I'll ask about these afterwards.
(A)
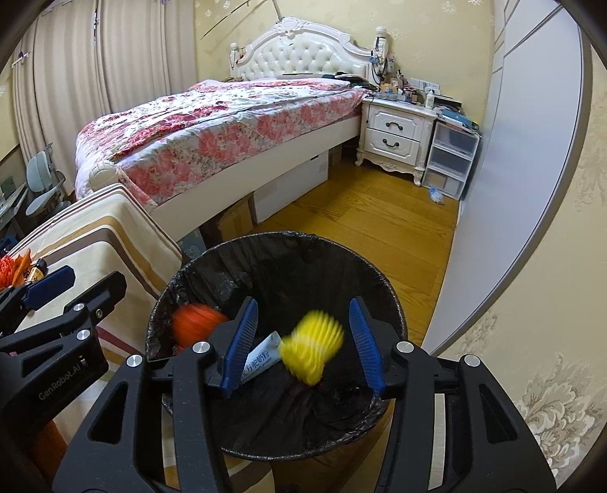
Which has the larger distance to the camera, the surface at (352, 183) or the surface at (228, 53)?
The surface at (228, 53) is the more distant one.

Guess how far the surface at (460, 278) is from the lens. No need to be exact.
Somewhere near 641 mm.

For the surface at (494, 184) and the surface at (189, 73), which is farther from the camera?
The surface at (189, 73), it's more distant.

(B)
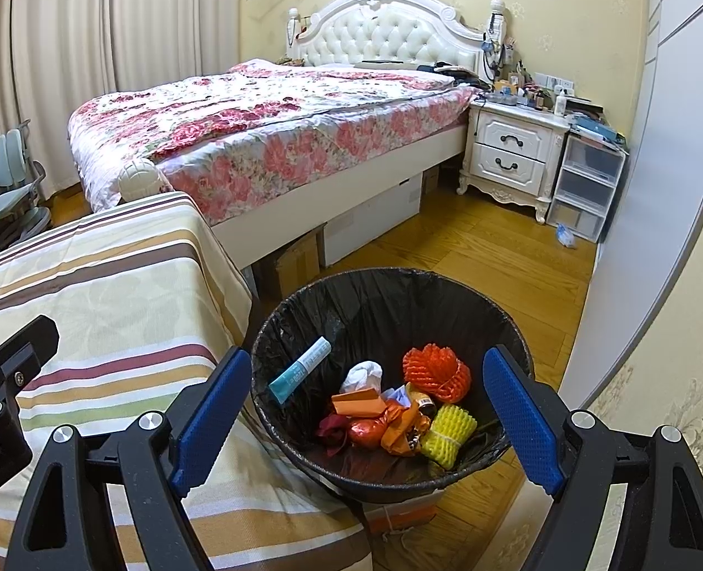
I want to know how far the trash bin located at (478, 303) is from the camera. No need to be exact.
The trash bin located at (478, 303) sits about 379 mm away.

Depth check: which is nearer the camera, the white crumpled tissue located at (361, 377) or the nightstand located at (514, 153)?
The white crumpled tissue is closer to the camera.

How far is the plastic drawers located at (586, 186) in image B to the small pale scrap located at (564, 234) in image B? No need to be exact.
Estimated: 294 mm.

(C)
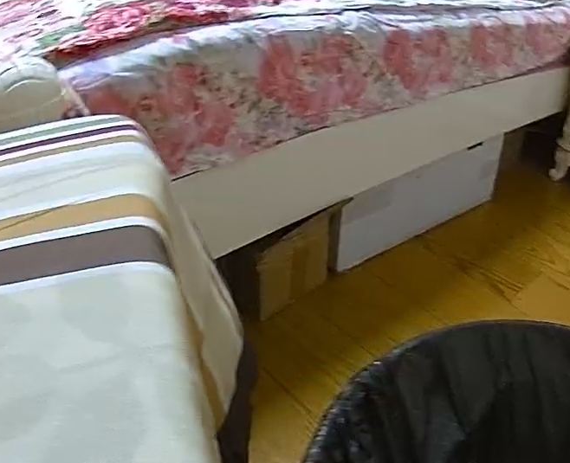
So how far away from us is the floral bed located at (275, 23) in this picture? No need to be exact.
771 mm, roughly.

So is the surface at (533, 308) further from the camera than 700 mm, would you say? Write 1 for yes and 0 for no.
1

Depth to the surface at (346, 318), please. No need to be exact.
I'd say 1118 mm.

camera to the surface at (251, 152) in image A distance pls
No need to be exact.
900 mm, roughly.

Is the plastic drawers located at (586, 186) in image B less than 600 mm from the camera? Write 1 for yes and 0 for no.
0

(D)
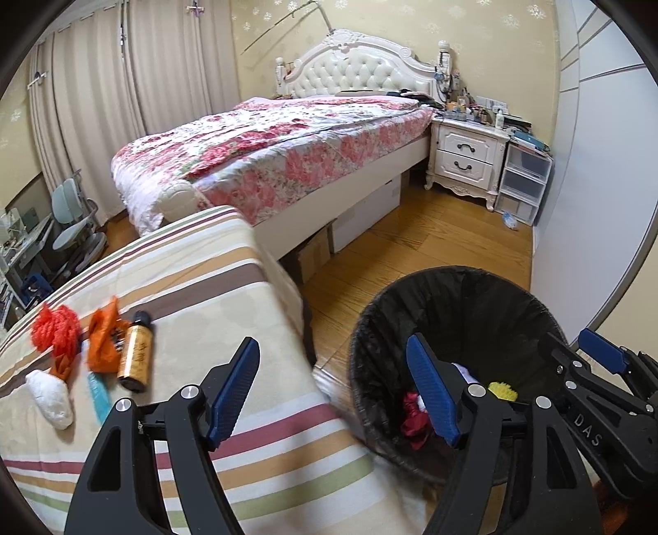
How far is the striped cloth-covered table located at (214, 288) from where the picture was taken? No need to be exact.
Its depth is about 218 mm.

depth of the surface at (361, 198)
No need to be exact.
Roughly 1135 mm.

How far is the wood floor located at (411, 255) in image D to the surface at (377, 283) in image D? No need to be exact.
They're about 264 mm apart.

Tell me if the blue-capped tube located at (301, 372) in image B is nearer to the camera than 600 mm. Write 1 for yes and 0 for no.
1

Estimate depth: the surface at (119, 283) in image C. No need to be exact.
Somewhere near 214 mm.

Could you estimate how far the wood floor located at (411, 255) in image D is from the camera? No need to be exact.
It's 1205 mm away.

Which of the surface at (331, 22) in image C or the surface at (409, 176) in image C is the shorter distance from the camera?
The surface at (331, 22) in image C, by the look of it.

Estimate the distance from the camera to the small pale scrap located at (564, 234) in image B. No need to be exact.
Depth: 1468 mm.

